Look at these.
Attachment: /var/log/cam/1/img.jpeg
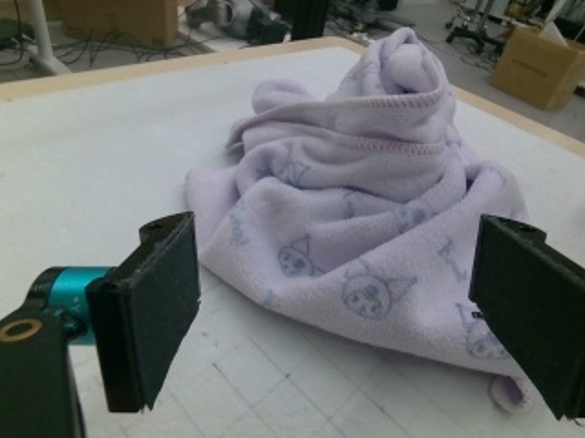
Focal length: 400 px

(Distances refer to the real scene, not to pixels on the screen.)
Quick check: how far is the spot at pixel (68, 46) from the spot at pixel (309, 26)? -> 1.33 m
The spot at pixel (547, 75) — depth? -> 2.36 m
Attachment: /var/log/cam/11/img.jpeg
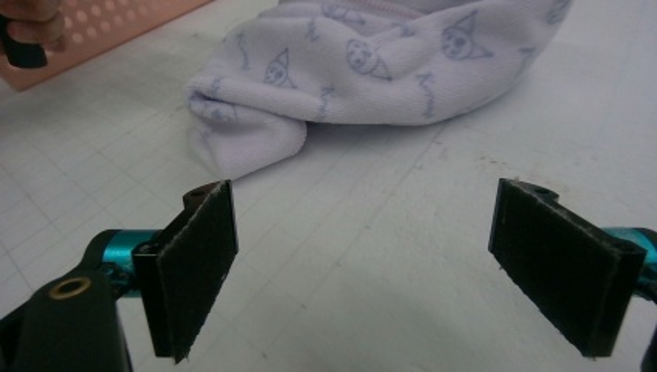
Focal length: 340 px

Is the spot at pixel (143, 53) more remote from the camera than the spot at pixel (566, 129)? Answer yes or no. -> Yes
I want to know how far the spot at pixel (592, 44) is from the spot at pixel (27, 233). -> 0.39 m
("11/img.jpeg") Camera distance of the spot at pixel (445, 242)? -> 0.15 m
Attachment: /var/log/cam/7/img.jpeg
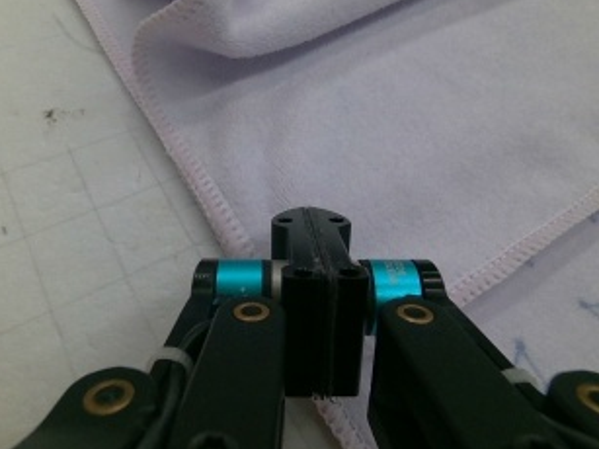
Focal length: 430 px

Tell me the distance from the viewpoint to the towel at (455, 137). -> 0.16 m
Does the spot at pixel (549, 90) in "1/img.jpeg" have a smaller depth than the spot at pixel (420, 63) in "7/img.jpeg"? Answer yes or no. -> No
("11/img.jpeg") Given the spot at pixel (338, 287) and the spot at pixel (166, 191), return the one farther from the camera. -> The spot at pixel (166, 191)
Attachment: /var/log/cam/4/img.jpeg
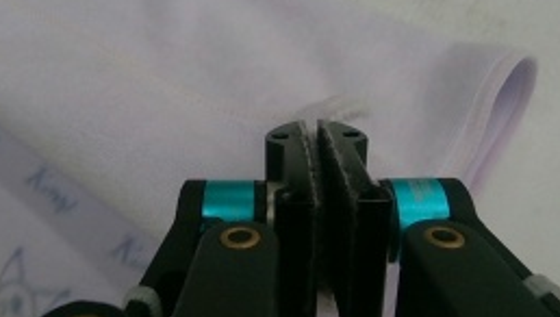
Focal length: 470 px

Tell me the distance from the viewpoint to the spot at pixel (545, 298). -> 0.06 m
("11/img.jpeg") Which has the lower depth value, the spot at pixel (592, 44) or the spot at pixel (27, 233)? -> The spot at pixel (27, 233)
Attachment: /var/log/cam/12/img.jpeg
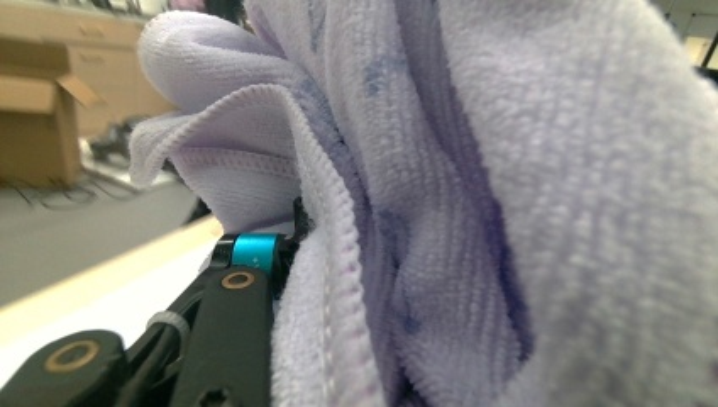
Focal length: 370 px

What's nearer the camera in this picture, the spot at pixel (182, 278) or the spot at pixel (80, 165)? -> The spot at pixel (182, 278)
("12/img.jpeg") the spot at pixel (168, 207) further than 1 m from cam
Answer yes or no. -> Yes
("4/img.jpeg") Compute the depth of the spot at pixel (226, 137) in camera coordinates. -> 0.17 m
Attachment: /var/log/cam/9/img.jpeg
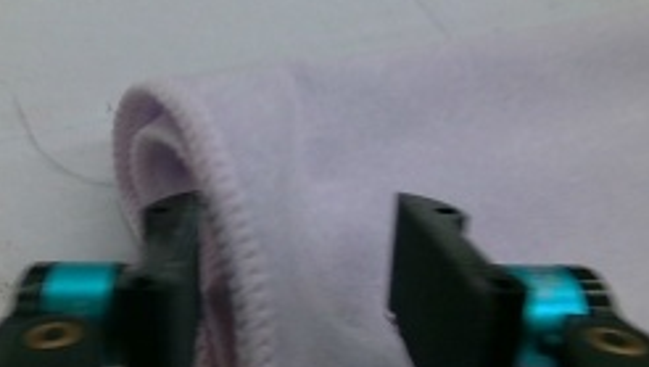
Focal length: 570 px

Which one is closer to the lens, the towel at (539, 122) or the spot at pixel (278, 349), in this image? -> The spot at pixel (278, 349)
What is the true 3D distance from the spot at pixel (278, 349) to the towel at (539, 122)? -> 0.12 m
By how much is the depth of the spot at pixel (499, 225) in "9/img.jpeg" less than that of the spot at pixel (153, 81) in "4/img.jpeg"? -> 0.03 m
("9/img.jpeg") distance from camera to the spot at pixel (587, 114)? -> 0.19 m
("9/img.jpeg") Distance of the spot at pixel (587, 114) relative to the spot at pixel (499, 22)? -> 0.05 m
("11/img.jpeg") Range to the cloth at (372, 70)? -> 0.19 m
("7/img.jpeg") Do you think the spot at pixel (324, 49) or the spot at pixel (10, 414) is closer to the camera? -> The spot at pixel (10, 414)
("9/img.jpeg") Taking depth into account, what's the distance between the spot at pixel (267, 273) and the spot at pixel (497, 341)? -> 0.04 m
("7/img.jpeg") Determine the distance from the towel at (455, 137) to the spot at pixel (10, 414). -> 0.16 m
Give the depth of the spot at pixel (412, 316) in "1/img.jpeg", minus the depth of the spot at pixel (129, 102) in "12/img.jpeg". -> -2.32 m
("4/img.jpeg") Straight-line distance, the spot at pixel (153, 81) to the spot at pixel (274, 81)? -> 0.05 m
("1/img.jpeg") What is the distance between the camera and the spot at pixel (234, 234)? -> 0.19 m
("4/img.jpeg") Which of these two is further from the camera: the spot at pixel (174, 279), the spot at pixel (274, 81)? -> The spot at pixel (274, 81)
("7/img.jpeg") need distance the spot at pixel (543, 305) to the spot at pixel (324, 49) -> 0.12 m
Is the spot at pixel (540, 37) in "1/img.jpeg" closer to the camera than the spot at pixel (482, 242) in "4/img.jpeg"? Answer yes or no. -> No
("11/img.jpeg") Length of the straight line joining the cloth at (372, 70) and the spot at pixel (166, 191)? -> 0.14 m
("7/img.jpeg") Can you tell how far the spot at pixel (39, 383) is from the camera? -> 0.09 m
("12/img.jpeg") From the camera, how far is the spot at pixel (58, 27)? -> 1.99 m
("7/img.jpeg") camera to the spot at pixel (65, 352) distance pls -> 0.10 m
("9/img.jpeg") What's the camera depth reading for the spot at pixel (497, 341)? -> 0.08 m
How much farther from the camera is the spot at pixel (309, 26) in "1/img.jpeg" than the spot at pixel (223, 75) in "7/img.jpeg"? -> 1.14 m
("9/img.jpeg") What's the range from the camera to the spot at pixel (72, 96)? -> 0.15 m
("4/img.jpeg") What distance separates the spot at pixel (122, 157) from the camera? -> 0.16 m
